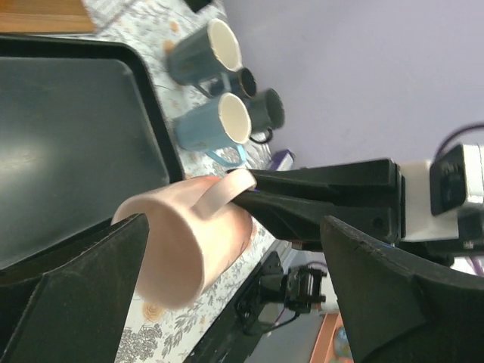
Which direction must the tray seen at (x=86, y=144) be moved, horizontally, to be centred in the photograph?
right
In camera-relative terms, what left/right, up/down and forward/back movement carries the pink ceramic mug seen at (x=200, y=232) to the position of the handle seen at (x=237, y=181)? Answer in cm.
2.5cm to the right / 3.4cm up / 0.2cm forward
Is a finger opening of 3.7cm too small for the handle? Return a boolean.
false
